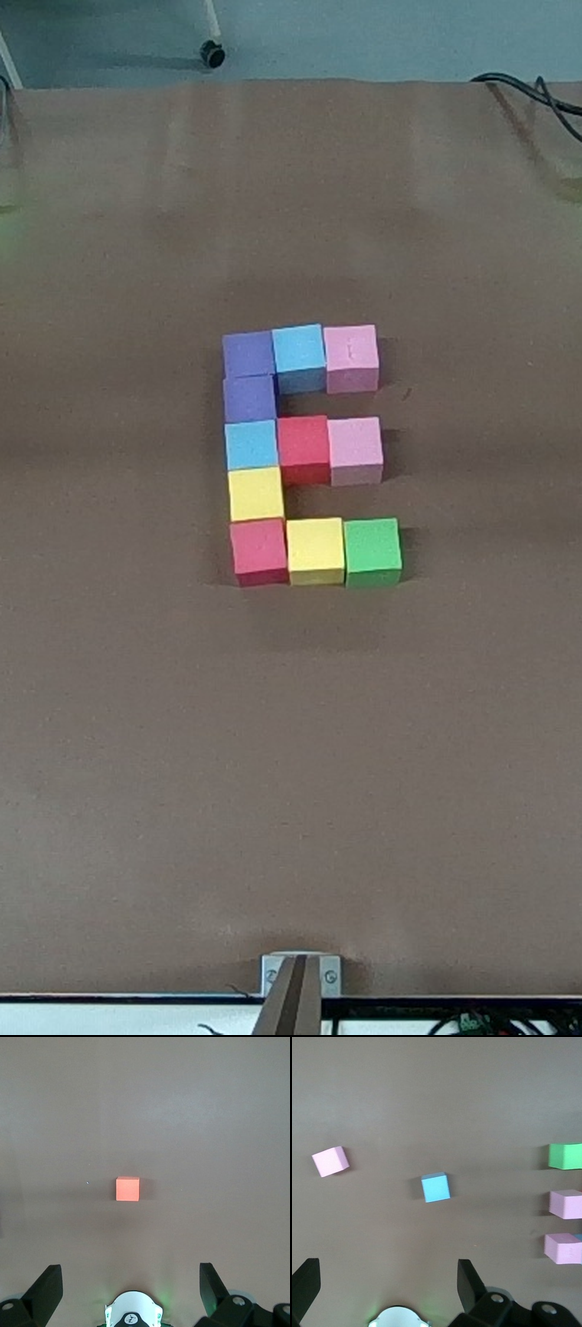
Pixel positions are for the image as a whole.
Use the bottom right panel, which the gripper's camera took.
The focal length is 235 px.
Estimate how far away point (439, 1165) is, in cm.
63.3
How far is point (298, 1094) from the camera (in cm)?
61.1
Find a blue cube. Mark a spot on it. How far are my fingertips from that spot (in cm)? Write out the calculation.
Where the fingertips would meet: pixel (388, 1272), depth ≈ 16.4 cm
Blue cube: pixel (435, 1187), depth ≈ 58.4 cm
Forward = object depth − fingertip depth = 58.4 − 16.4 = 42.0 cm
Right of the fingertips ≈ 9.2 cm
Down from the fingertips ≈ -5.4 cm
Total distance = √(forward² + right² + down²) = √(42.0² + 9.2² + (-5.4)²) = 43.3 cm
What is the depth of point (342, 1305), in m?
0.744
